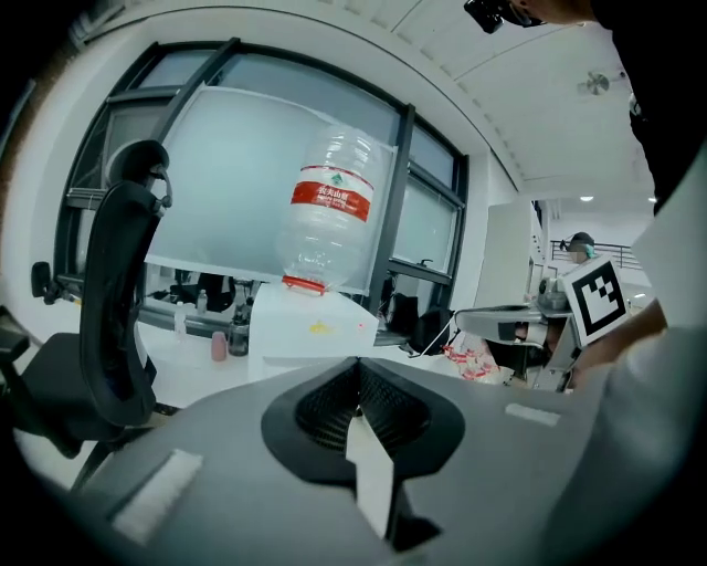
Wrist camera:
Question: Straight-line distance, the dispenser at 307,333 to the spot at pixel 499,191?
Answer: Roughly 235.8 centimeters in a straight line.

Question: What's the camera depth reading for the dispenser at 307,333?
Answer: The depth is 32.8 centimeters.

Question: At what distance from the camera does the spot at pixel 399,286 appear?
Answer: Approximately 148.6 centimeters.

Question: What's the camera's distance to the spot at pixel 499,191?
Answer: Approximately 142.3 centimeters.

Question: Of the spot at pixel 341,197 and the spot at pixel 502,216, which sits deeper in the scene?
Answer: That's the spot at pixel 502,216.

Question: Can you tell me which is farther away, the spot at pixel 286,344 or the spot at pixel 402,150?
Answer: The spot at pixel 402,150, it's more distant.

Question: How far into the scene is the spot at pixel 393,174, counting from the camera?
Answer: The spot at pixel 393,174 sits about 113.7 centimeters away.

